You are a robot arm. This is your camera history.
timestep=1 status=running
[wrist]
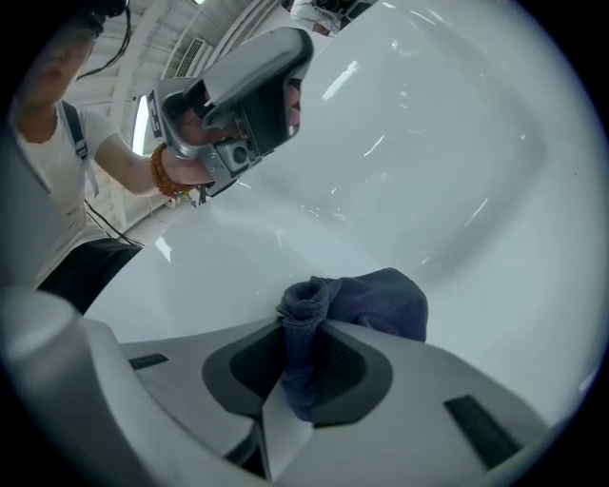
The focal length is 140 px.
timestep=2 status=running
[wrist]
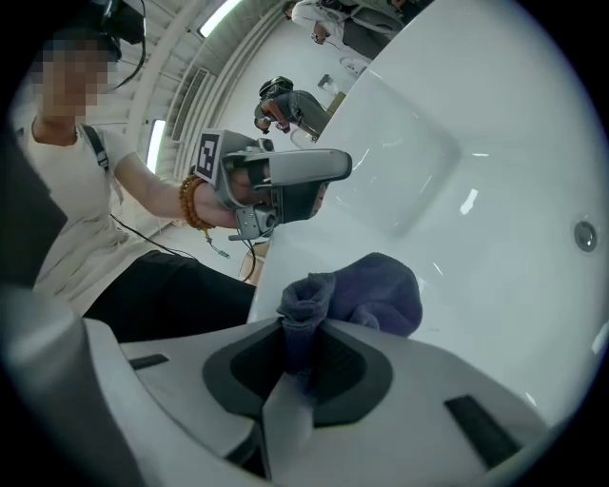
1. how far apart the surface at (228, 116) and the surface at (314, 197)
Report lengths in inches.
131.3 inches
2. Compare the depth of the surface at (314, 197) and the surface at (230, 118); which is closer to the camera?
the surface at (314, 197)
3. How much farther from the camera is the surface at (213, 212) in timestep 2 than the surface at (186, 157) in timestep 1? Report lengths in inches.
2.6 inches
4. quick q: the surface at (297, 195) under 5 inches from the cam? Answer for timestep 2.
no
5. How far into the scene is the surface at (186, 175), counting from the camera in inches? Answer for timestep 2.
83.9 inches
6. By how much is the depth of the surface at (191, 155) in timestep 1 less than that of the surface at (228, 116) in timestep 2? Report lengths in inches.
76.5 inches
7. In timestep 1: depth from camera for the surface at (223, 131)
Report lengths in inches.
5.2 inches
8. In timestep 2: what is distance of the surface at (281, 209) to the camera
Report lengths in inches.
7.9 inches
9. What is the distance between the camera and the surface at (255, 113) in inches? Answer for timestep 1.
4.7 inches
